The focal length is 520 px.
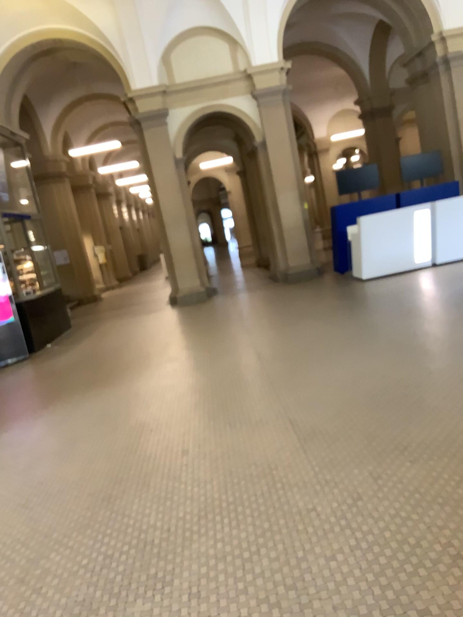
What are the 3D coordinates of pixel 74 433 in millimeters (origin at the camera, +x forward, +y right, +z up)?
(4402, -1335, -1077)

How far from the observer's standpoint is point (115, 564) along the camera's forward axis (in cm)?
246

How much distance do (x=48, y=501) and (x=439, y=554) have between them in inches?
90.9

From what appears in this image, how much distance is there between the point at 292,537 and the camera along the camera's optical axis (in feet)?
7.82

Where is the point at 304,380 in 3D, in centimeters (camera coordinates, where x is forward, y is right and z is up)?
(453, 62, -65)

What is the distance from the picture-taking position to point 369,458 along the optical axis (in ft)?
9.75

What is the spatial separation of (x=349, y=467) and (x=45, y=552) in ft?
5.51

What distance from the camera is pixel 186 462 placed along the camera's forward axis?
340 cm

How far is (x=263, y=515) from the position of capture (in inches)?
103

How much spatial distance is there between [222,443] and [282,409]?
618 millimetres

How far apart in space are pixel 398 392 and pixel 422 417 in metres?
0.49

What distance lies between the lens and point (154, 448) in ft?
12.3

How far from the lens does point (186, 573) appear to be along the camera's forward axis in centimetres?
229

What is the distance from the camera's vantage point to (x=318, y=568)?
214cm

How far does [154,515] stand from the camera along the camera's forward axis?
9.26 ft

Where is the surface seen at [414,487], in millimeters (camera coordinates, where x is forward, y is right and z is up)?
(2592, 910, -899)
